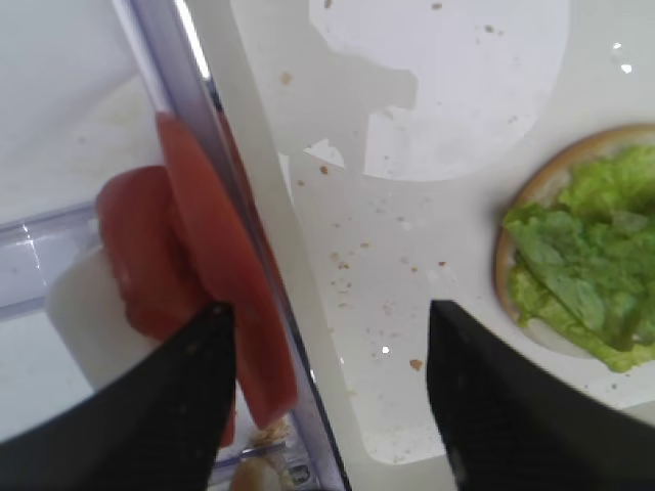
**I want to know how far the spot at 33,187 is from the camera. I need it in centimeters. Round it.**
The spot at 33,187 appears at a camera distance of 17 centimeters.

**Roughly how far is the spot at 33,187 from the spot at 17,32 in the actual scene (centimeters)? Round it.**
distance from the spot at 33,187 to the spot at 17,32 is roughly 5 centimeters

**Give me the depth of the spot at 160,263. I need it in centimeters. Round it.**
Measured from the camera, the spot at 160,263 is 12 centimeters away.

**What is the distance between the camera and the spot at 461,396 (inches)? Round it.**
The depth of the spot at 461,396 is 4 inches.

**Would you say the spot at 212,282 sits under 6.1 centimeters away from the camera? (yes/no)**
No.

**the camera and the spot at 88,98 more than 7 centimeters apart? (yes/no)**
Yes.

